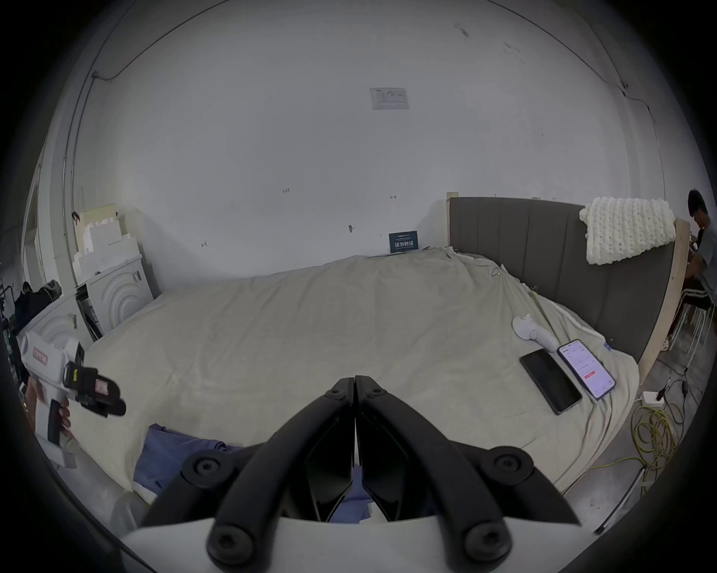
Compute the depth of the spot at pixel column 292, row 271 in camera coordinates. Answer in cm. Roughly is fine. 115cm
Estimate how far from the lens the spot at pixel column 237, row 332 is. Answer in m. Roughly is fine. 0.58m
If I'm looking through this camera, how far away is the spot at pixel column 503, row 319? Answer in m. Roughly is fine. 0.46m
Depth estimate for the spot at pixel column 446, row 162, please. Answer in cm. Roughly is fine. 109cm
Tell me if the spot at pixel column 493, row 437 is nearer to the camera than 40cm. yes
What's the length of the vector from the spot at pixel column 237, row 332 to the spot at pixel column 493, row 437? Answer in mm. 685mm
